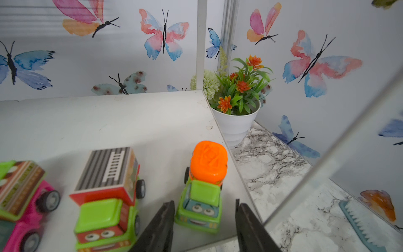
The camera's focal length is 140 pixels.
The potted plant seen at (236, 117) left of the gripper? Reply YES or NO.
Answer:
NO.
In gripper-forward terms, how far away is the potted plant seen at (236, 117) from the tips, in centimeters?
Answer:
18.0
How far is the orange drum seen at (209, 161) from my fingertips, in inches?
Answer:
1.2
